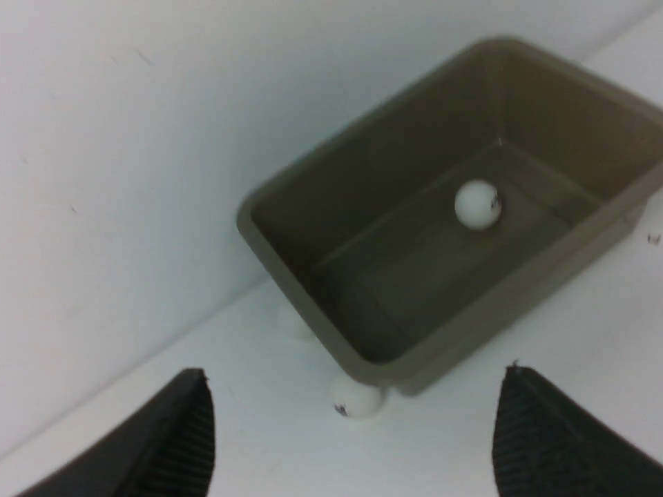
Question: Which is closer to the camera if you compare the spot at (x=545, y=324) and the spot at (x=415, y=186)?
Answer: the spot at (x=545, y=324)

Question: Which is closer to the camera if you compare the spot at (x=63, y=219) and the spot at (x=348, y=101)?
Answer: the spot at (x=63, y=219)

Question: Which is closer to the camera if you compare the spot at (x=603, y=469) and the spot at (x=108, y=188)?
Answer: the spot at (x=603, y=469)

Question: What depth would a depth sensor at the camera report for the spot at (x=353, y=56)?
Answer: approx. 52.4 cm

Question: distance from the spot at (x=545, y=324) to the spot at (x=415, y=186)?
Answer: approx. 19.0 cm

